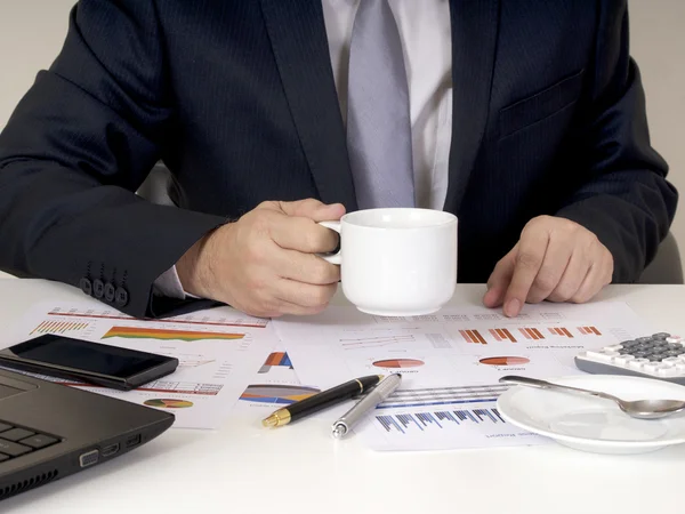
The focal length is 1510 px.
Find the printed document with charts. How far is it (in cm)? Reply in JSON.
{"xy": [451, 364], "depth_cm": 111.6}
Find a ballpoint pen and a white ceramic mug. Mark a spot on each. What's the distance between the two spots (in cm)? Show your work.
Ballpoint pen: at (322, 400), depth ≈ 102.9 cm
White ceramic mug: at (396, 259), depth ≈ 107.1 cm
Gap in the image plane ≈ 10.9 cm
Depth gap = 107.1 − 102.9 = 4.2 cm
Total distance = √(gap in the image plane² + depth gap²) = √(10.9² + 4.2²) = 11.7 cm
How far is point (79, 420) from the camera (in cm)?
95.3
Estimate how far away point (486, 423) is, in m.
1.012
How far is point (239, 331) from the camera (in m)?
1.200
